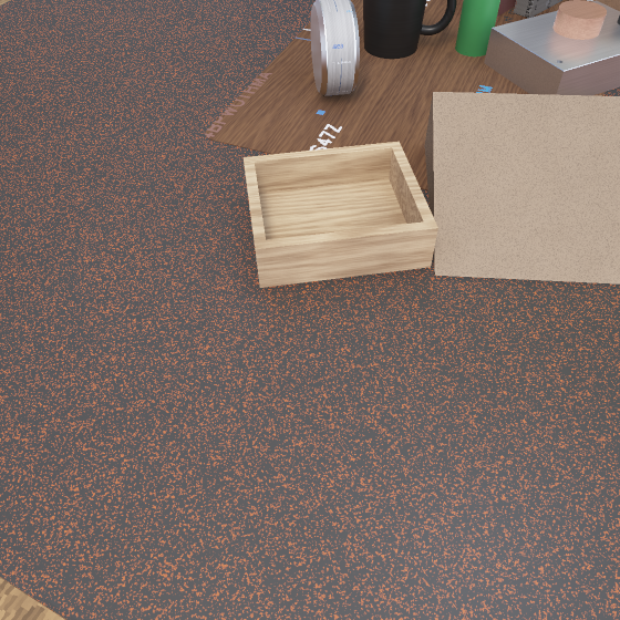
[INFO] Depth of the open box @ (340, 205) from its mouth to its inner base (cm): 2.9 centimetres
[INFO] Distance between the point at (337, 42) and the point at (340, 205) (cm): 16.8 centimetres
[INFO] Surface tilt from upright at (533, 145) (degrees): 73 degrees
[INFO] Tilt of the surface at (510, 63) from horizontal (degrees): 90 degrees
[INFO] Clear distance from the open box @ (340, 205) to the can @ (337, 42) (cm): 11.5 centimetres
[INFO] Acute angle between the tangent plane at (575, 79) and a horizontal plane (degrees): 90 degrees
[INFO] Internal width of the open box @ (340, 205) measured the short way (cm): 9.0 centimetres
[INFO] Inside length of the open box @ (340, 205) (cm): 10.9 centimetres
